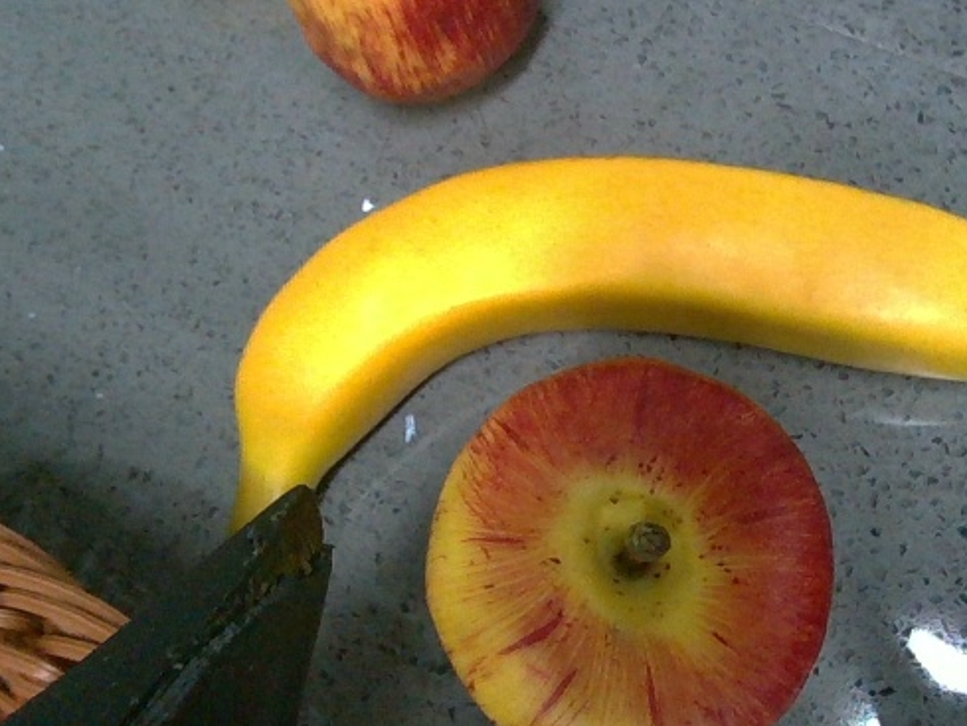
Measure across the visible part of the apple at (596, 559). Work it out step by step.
True span ≈ 6.2 cm
Edges: (434, 519), (829, 618)
Span in the image = sqrt((829 - 434)^2 + (618 - 519)^2) = 407 px
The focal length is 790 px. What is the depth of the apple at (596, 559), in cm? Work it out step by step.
Distance = focal length * true span / span in the image = 790 * 6.2 / 407 = 12.0 cm
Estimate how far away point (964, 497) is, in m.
0.168
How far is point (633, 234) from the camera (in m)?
0.166
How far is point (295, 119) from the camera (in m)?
0.244
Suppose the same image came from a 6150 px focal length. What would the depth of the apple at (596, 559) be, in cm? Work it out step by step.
Distance = focal length * true span / span in the image = 6150 * 6.2 / 407 = 93.7 cm
